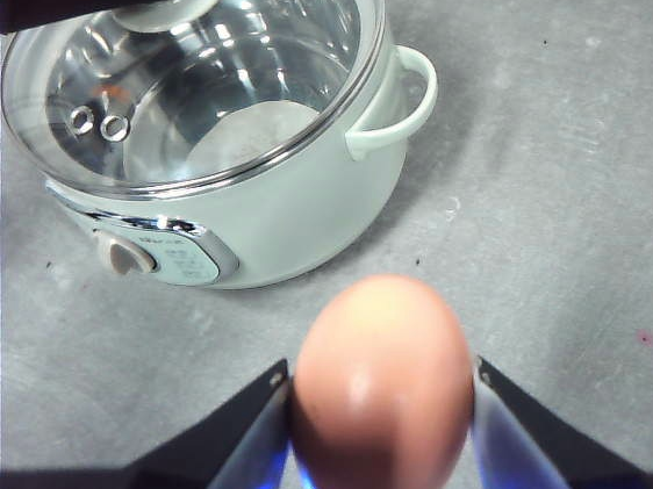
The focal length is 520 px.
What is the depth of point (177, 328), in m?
0.389
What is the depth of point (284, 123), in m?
0.433
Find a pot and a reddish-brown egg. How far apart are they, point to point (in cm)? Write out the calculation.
Pot: pixel (291, 215), depth ≈ 30.9 cm
Reddish-brown egg: pixel (384, 424), depth ≈ 10.2 cm
Difference across the image ≈ 8.3 cm
Depth difference = 30.9 − 10.2 = 20.7 cm
Distance = √(difference across the image² + depth difference²) = √(8.3² + 20.7²) = 22.3 cm
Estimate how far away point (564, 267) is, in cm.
37.0
